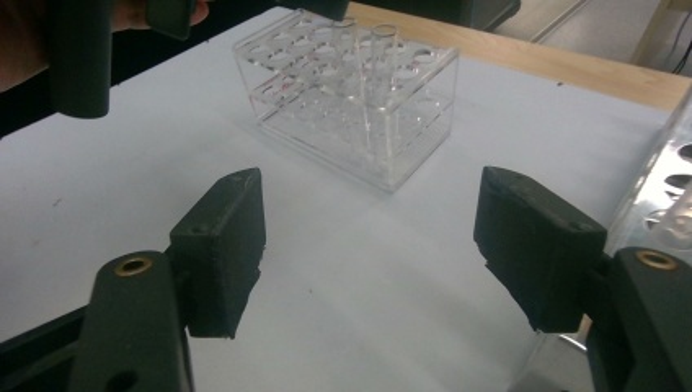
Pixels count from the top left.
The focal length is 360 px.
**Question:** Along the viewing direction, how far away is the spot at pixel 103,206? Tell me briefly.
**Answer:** Roughly 27.9 centimetres.

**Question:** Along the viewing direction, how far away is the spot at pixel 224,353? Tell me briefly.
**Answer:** Roughly 19.2 centimetres.

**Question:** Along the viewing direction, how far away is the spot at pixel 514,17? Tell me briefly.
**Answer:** Roughly 191.6 centimetres.

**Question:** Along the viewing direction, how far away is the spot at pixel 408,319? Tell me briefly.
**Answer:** Roughly 19.3 centimetres.

